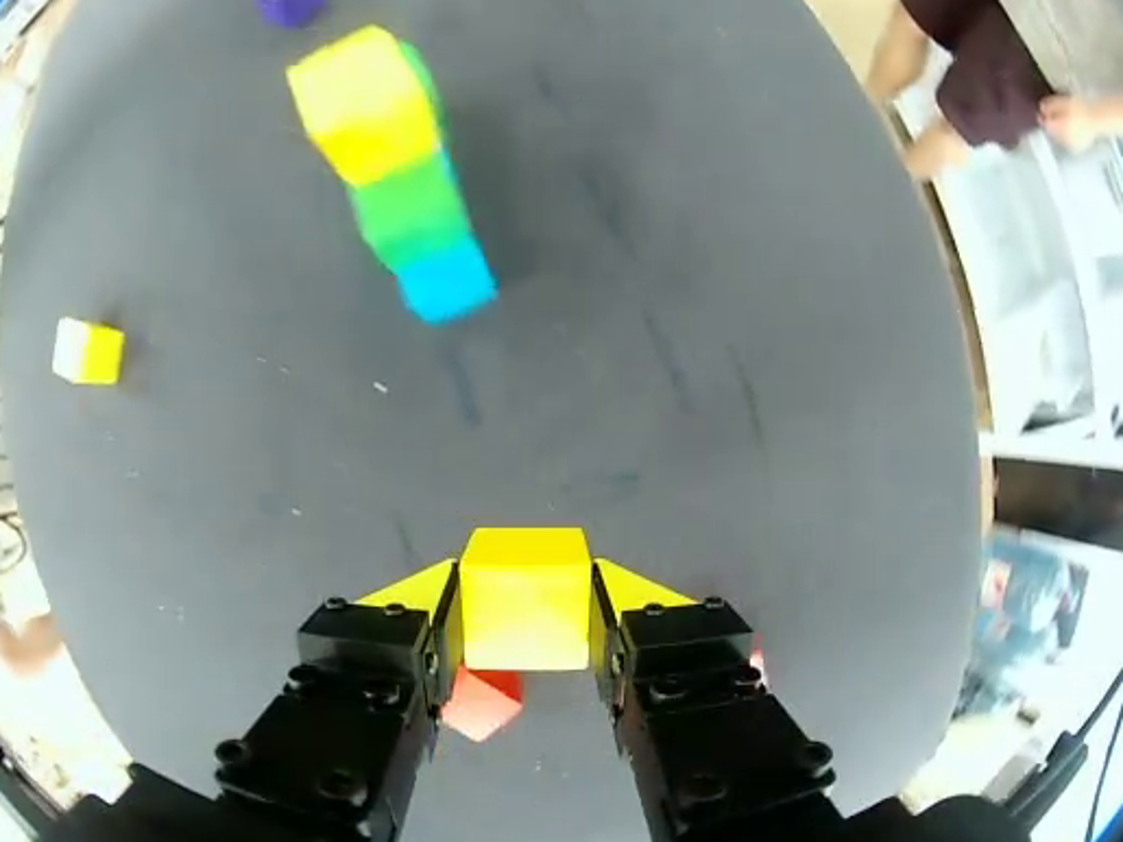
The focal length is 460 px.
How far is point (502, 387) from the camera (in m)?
0.185
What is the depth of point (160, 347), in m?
0.176
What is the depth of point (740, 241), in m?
0.190
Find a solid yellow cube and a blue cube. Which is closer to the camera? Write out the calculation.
Solid yellow cube: pixel (365, 107), depth ~ 9.4 cm
Blue cube: pixel (448, 284), depth ~ 15.5 cm
Comparison: 9.4 < 15.5
Answer: solid yellow cube
